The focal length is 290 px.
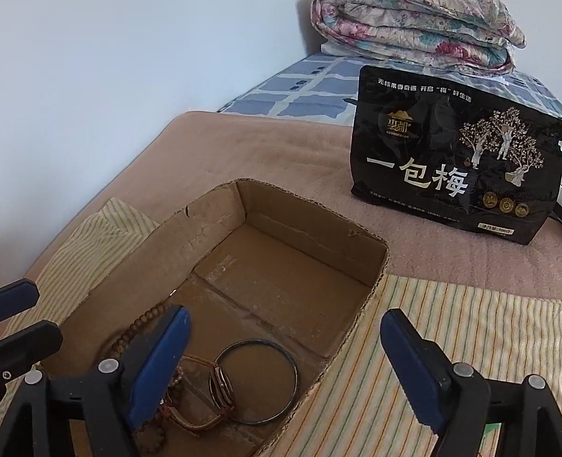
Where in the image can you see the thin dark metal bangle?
(275, 372)

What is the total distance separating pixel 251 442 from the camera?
0.530 feet

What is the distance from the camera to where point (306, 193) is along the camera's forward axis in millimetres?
347

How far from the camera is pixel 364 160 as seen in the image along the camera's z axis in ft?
0.948

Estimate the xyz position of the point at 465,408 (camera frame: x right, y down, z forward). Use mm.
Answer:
(47, 46, 52)

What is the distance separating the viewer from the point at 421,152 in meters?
0.257

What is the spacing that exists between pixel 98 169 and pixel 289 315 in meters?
0.405

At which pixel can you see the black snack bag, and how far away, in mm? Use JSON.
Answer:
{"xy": [458, 166], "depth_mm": 246}

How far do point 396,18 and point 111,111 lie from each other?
0.879 meters

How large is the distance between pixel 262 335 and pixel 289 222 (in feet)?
0.344

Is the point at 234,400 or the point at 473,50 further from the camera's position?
the point at 473,50

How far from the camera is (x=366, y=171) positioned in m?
0.296

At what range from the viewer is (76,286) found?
10.80 inches

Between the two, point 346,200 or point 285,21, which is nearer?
point 346,200

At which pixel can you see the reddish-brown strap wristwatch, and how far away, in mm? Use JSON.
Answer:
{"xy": [205, 395], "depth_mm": 188}

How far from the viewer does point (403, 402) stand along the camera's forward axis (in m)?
0.170

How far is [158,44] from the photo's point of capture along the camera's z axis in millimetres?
428

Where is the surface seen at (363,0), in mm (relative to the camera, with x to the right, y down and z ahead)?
(266, -738, 687)

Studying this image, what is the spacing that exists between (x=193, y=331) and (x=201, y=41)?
0.581 m

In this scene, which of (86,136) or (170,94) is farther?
(170,94)
